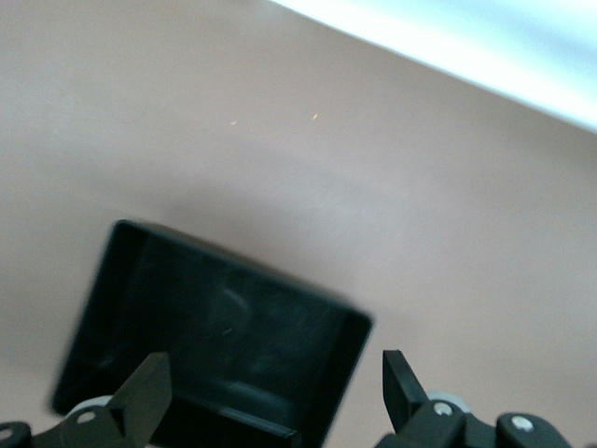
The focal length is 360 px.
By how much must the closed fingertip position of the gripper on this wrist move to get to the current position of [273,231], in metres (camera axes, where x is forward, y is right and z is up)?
(0.348, -0.027, 0.051)

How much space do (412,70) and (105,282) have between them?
50.6 cm

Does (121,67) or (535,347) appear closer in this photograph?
(121,67)

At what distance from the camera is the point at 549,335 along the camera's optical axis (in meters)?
0.535

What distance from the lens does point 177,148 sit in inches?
19.73

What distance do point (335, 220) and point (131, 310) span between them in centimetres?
31.4

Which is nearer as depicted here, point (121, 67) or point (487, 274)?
point (121, 67)

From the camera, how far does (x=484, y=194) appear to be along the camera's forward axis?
0.521 metres

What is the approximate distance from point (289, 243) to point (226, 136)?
0.568ft

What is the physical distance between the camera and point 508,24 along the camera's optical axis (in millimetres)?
510

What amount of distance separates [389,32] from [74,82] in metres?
0.443

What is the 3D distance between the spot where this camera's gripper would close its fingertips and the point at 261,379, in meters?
0.394

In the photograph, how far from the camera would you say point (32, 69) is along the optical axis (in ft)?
1.601

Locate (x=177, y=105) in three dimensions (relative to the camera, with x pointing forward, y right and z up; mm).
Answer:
(499, -171, 166)

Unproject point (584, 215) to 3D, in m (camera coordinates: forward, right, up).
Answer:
(0.528, 0.419, 0.015)

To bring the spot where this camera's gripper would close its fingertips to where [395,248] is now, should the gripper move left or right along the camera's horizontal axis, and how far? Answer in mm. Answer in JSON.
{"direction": "right", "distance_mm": 148}

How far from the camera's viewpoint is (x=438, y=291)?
20.69 inches

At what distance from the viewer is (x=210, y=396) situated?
1.700 feet

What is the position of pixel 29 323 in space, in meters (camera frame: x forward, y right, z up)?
(0.503, -0.382, -0.138)

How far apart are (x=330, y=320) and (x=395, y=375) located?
1.320 feet

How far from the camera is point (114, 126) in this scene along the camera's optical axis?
1.627ft

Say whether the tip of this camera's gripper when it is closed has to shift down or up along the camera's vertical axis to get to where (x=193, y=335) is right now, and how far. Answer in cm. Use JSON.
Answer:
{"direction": "down", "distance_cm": 9.7}

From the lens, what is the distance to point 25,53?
0.487 meters

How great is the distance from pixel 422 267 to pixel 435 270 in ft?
0.066
